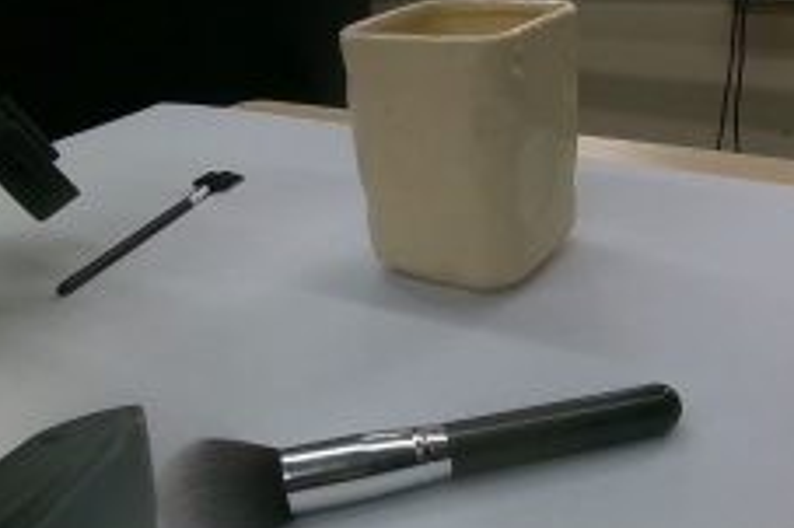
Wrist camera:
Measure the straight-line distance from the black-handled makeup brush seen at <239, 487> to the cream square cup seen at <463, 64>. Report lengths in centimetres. 17.2 centimetres
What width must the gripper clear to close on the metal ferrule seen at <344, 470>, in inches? 0.8 inches
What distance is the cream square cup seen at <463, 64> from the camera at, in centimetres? 28.0 centimetres
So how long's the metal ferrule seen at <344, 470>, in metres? 0.049 metres
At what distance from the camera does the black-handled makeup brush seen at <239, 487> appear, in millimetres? 221 millimetres
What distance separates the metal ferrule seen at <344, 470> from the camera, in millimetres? 229 millimetres
